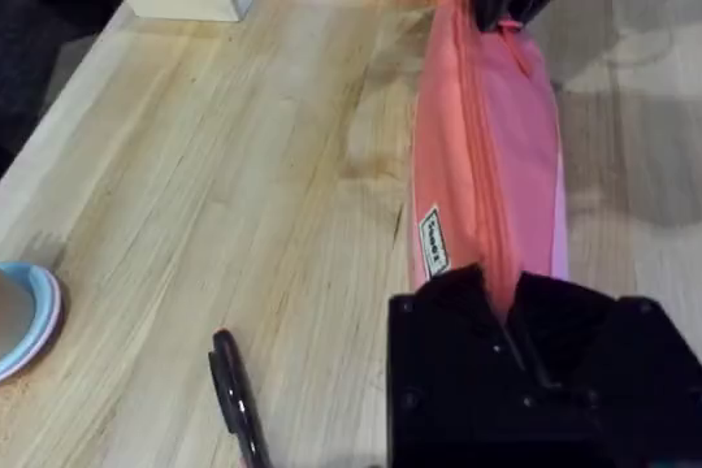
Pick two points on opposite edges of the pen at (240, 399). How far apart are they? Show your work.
Real size ~ 1.7 cm
Opposite edges: (220, 405), (252, 396)
Size in pixels = sqrt((252 - 220)**2 + (405 - 396)**2) = 33 px
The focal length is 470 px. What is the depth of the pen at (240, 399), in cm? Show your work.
Distance = focal length * real size / size in pixels = 470 * 1.7 / 33 = 24.2 cm
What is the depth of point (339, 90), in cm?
36.5
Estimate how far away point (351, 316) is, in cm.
27.0
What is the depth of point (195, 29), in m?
0.430
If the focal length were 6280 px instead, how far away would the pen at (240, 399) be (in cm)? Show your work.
Distance = focal length * real size / size in pixels = 6280 * 1.7 / 33 = 323.5 cm
